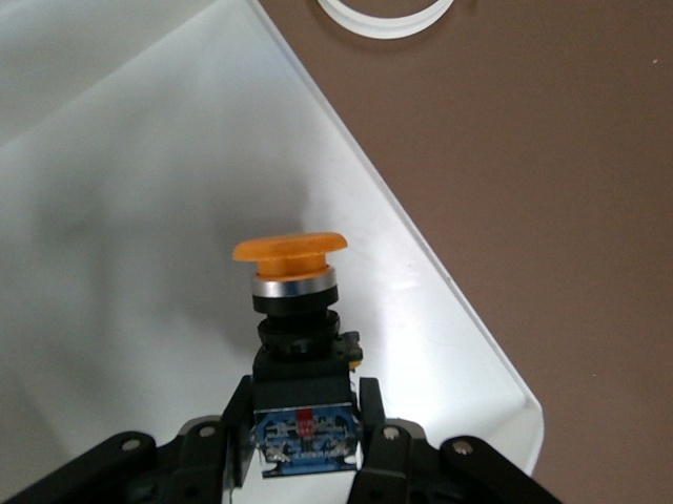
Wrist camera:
Operator: If I'm looking through this camera, how far away is pixel (196, 380) in inches?
Robot: About 7.6 in.
Operator: Is pixel (656, 103) farther from the camera than pixel (32, 229), or is it the other way around?
Robot: Pixel (656, 103).
Operator: Pixel (1, 219) from pixel (32, 229), distance in inches?
Robot: About 0.5 in.
Operator: Depth of pixel (1, 219) from the viewer in inches?
Robot: About 7.3 in.
Operator: Say how much deeper pixel (481, 102) sits than pixel (224, 189). Give it in inches.
Robot: About 8.5 in.
Operator: How far from the camera would you say pixel (449, 379) is in inches?
Robot: About 7.8 in.
Operator: For the log: distance between pixel (224, 189) and pixel (656, 103) in inches?
Robot: About 17.8 in.
